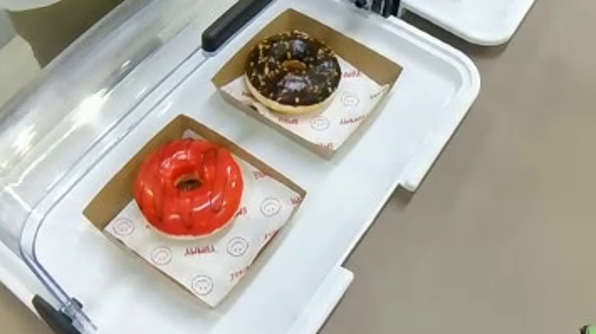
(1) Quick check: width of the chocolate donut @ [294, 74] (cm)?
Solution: I'd say 8.8 cm.
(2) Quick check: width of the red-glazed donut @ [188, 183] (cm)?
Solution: I'd say 9.1 cm.
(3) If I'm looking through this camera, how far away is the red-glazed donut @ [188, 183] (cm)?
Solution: Somewhere near 49.8 cm.
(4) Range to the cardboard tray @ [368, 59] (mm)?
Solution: Depth: 609 mm.
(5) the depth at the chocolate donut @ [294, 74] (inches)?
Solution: The camera is 22.7 in from the chocolate donut @ [294, 74].
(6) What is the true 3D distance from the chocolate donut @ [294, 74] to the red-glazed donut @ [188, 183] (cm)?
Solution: Best guess: 15.4 cm.
